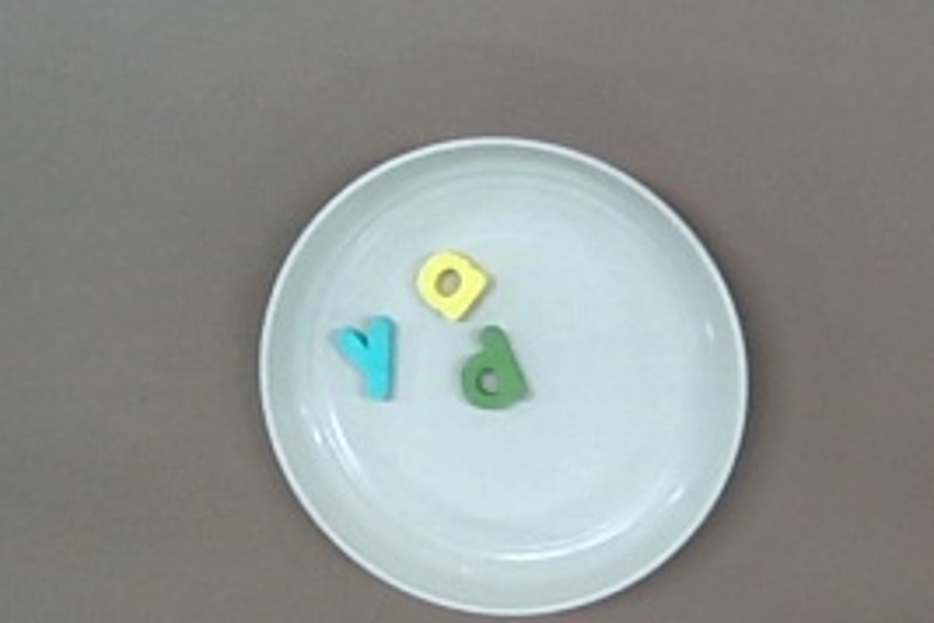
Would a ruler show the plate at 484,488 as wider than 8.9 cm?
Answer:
Yes
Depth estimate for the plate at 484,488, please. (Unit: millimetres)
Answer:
~583 mm
